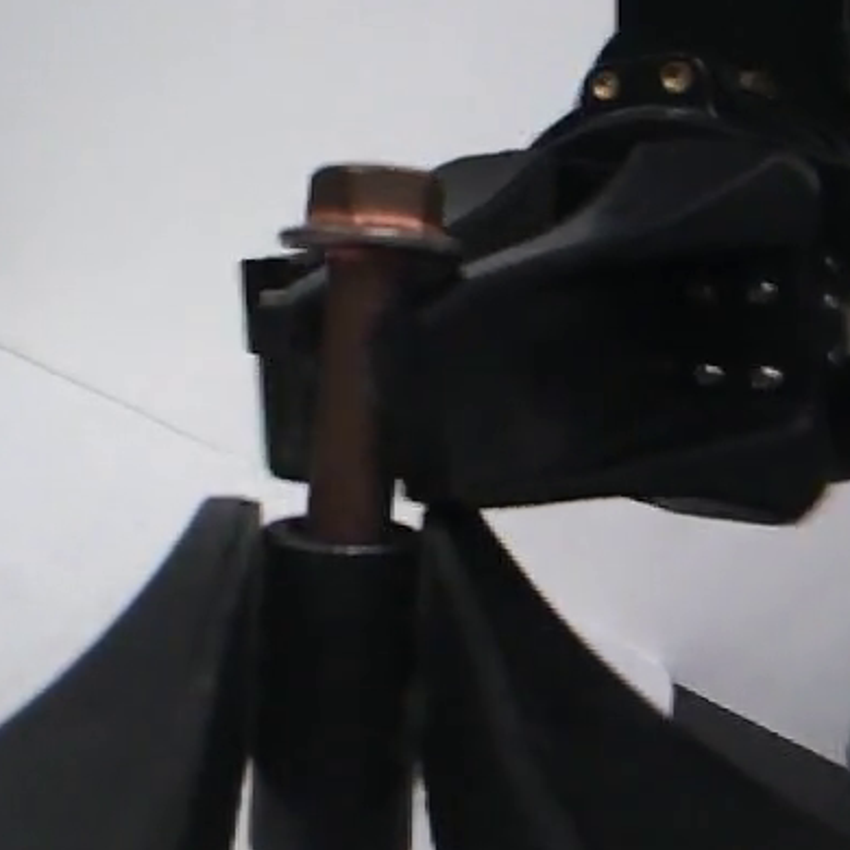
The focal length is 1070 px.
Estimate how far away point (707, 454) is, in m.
0.14
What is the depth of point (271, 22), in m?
0.69
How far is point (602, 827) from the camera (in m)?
0.06
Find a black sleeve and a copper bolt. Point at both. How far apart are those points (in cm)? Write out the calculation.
Black sleeve: at (330, 689), depth ≈ 10.5 cm
Copper bolt: at (347, 382), depth ≈ 11.2 cm
Gap across the image ≈ 2.9 cm
Depth gap = 11.2 − 10.5 = 0.7 cm
Straight-line distance = √(gap across the image² + depth gap²) = √(2.9² + 0.7²) = 3.0 cm
